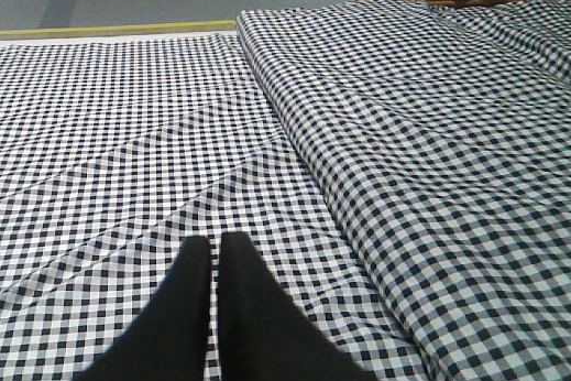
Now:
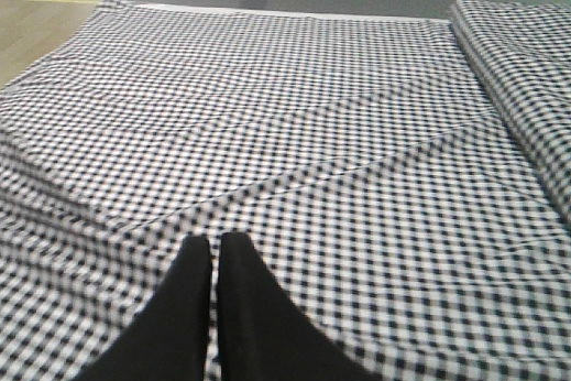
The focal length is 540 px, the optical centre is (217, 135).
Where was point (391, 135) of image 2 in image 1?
[181, 180]
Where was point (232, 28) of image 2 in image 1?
[4, 66]
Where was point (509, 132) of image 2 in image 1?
[298, 155]
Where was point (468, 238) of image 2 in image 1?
hidden
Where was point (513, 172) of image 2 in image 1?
[305, 203]
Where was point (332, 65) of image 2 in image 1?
[120, 99]
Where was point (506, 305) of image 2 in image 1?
out of view
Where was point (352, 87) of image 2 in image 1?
[140, 125]
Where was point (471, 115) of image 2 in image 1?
[262, 139]
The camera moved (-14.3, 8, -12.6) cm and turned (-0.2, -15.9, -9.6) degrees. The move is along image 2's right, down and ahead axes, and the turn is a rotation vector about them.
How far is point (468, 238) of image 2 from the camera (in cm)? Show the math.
In image 1: hidden, so can't triangulate
Depth ≈ 74.9 cm
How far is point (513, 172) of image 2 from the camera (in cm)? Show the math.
In image 1: (305, 203)
Lens distortion: small
Without the rotation = (305, 203) rotated by (0.2, 15.9, 9.6) degrees = (456, 235)
Disparity in y = 235 - 172 = 63 px
Pixels from centre = 235 - 135 = 100 px
Depth = (focal length × move down - pixels from centre × move ahead) / disparity = (540 × 8 - 100 × (-12.6)) / 63 = (4320 - (-1260)) / 63 = 5580 / 63 = 88.6 cm
